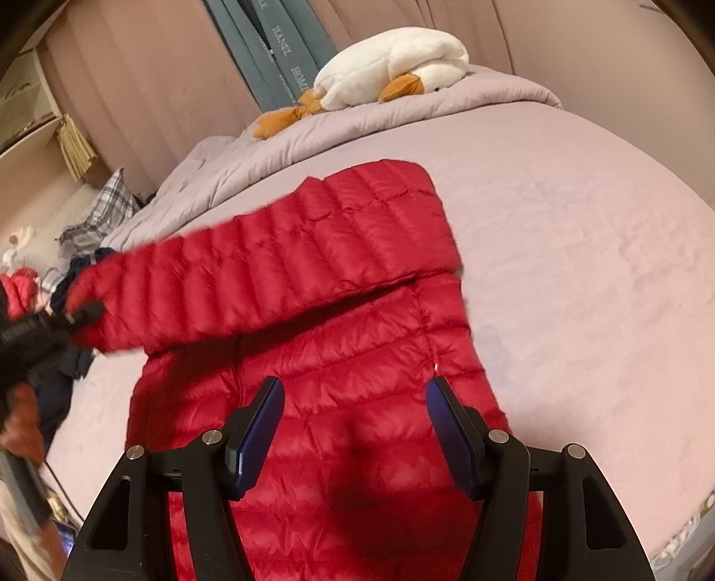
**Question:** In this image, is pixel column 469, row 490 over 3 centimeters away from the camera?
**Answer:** yes

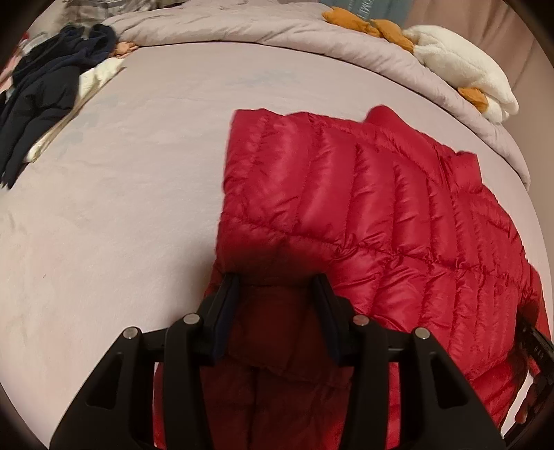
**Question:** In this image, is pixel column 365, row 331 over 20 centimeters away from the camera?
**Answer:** no

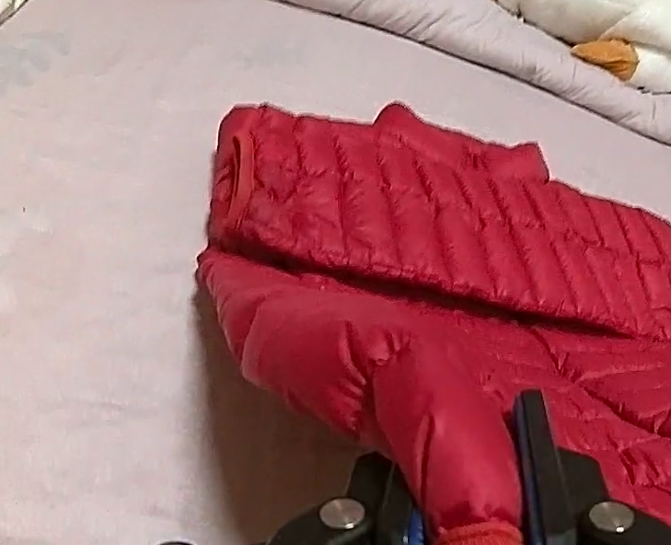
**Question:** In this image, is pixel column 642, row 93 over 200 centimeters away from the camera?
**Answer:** no

